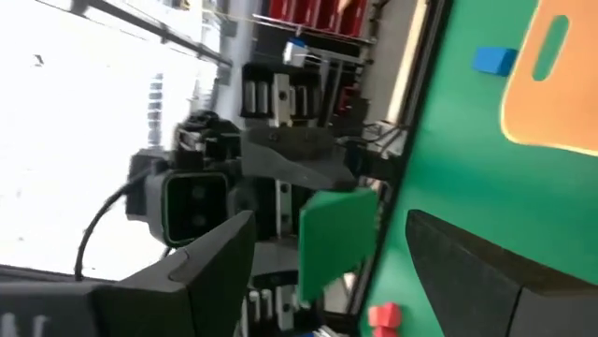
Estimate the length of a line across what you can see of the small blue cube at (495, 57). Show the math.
Physical size ≈ 3.0 cm
Endpoints: (492, 73), (497, 47)
Size in the image = √((497 - 492)² + (73 - 47)²) = 26 px
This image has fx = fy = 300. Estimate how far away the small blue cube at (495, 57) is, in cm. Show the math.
Distance from the camera = focal length · physical size / size in the image = 300 · 3.0 / 26 = 34.6 cm
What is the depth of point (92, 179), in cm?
311.4
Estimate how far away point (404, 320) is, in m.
0.478
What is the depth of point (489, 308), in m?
0.066
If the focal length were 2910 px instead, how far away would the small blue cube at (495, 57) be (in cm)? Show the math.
Distance from the camera = focal length · physical size / size in the image = 2910 · 3.0 / 26 = 335.8 cm
